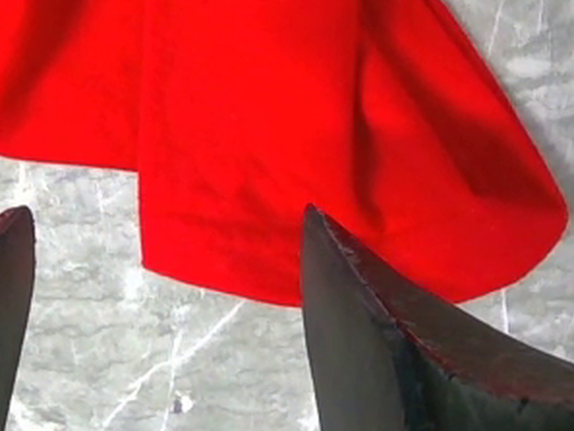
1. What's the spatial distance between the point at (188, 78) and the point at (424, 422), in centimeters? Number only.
15.7
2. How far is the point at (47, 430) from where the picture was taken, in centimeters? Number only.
32.1
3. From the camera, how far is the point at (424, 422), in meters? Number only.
0.073
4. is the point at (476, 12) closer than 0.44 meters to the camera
Yes.
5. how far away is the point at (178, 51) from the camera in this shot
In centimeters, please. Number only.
21.1
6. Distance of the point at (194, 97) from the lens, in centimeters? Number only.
21.6
